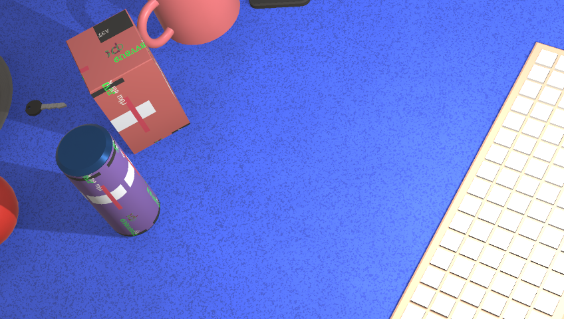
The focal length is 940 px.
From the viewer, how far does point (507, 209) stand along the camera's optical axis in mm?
829

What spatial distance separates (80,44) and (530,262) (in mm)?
462

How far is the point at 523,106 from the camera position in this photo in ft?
2.862

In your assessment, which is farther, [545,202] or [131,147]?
[131,147]

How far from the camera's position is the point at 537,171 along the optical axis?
0.837m

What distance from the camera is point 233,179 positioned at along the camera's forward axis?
3.034 ft

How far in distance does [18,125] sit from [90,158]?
0.809 feet

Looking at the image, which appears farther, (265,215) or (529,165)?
(265,215)

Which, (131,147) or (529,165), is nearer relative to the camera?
(529,165)

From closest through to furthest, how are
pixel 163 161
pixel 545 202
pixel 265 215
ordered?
1. pixel 545 202
2. pixel 265 215
3. pixel 163 161

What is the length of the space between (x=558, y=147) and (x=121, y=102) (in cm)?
40.9

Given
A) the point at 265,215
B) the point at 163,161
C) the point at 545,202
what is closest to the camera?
the point at 545,202

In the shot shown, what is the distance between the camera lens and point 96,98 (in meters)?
0.877

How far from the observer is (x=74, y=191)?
3.153ft

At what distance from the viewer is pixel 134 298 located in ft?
2.905

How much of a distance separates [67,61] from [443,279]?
498 mm

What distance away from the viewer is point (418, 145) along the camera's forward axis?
89.7 centimetres

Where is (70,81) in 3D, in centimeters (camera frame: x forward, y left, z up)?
(103.5, 23.3, 8.6)

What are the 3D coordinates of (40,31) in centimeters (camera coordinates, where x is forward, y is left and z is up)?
(108.2, 27.9, 14.8)

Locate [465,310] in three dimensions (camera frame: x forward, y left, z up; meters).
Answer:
(0.790, -0.155, -0.127)

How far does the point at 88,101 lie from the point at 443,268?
0.435 m

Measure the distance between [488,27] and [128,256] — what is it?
0.425 metres

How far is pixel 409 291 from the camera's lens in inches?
31.98
